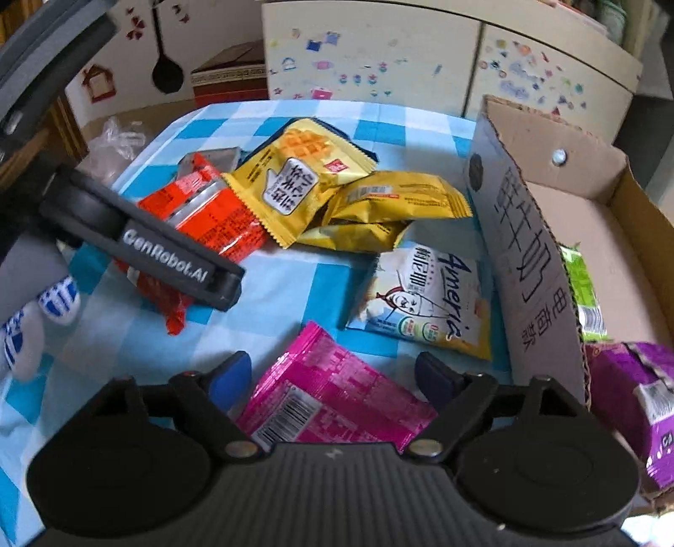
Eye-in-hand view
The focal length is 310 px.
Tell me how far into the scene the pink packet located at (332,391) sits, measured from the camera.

Around 0.142 meters

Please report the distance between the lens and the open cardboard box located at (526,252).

Around 0.145 meters

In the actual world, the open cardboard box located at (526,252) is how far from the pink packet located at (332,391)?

Around 0.124 meters

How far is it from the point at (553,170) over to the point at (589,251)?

Around 0.091 meters

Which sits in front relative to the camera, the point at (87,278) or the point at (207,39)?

The point at (87,278)

